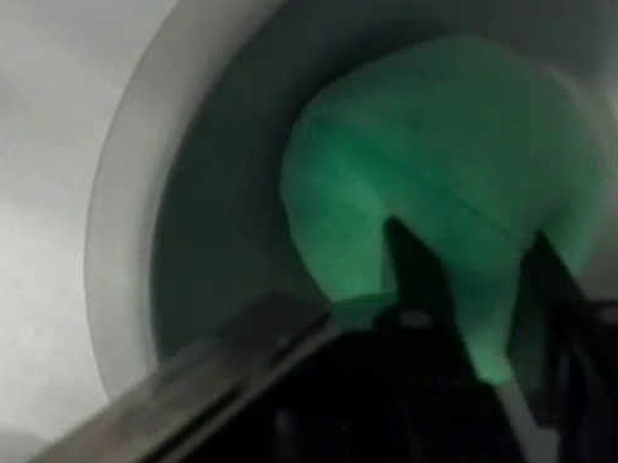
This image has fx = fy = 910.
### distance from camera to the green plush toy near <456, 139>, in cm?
Estimated at 14.3 cm.

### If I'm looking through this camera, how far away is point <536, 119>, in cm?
14.7 cm.

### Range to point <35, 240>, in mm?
It's roughly 155 mm from the lens.

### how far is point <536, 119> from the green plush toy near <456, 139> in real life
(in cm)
Around 1.5 cm.

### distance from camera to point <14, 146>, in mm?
The camera is 148 mm from point <14, 146>.

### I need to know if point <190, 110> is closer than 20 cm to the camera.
yes

